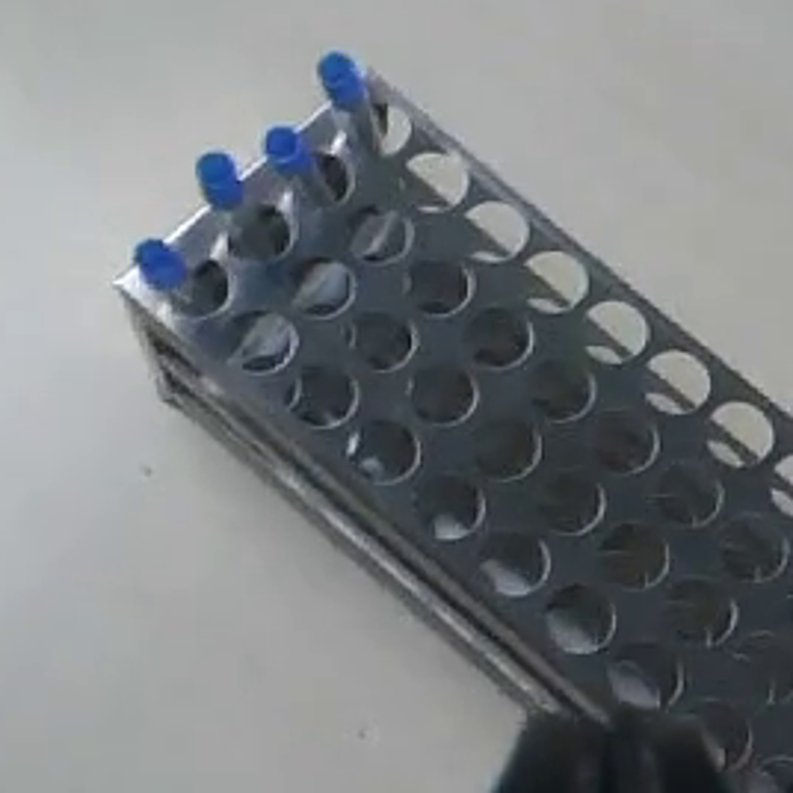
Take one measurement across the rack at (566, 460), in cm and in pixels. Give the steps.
Real size: about 12.3 cm
Edge pixels: (424, 611), (667, 316)
Size in the image = sqrt((667 - 424)^2 + (611 - 316)^2) = 382 px
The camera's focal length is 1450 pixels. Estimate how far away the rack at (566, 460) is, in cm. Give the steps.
Distance = focal length * real size / size in the image = 1450 * 12.3 / 382 = 46.7 cm
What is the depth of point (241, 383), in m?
0.439
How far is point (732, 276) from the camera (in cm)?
57.8
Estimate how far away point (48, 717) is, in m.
0.476
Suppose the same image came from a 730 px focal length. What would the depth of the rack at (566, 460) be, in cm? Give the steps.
Distance = focal length * real size / size in the image = 730 * 12.3 / 382 = 23.5 cm
